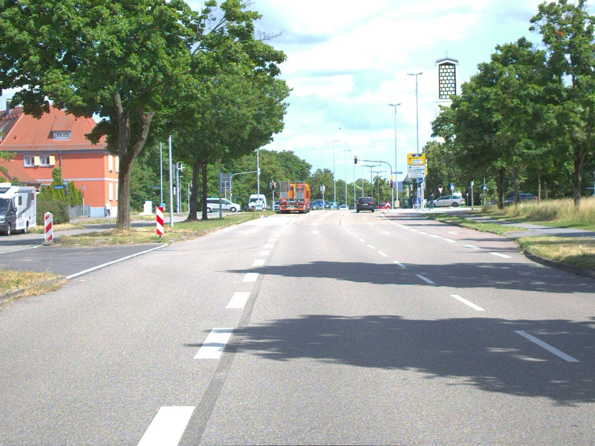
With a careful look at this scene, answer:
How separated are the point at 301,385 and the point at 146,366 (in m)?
1.93

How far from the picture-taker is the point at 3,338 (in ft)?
48.7

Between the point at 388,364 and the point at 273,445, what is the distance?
4272mm

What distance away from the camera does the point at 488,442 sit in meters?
8.50

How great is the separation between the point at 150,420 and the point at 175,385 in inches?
71.4

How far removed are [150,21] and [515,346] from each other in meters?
34.6

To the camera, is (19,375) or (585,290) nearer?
(19,375)

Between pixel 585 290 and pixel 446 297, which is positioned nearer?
pixel 446 297

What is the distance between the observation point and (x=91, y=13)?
48059 mm

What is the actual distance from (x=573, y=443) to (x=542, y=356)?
16.3 feet

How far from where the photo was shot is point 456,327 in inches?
644

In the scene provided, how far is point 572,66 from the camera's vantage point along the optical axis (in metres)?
74.8

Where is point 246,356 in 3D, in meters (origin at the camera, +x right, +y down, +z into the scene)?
(-0.52, 1.37, 13.10)

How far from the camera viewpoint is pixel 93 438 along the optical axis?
337 inches

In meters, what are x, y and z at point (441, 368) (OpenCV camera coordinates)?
(1.39, 1.39, 12.22)

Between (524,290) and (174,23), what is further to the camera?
(174,23)

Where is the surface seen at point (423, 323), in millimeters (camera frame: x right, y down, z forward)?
(1656, 1310, 16730)

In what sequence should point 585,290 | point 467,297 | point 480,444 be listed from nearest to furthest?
point 480,444 → point 467,297 → point 585,290

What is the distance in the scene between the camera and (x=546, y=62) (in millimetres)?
76627

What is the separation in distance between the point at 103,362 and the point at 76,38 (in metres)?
36.6

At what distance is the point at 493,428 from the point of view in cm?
897

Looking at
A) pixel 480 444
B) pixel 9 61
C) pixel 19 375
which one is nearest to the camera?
pixel 480 444

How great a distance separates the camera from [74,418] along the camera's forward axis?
9.35 m
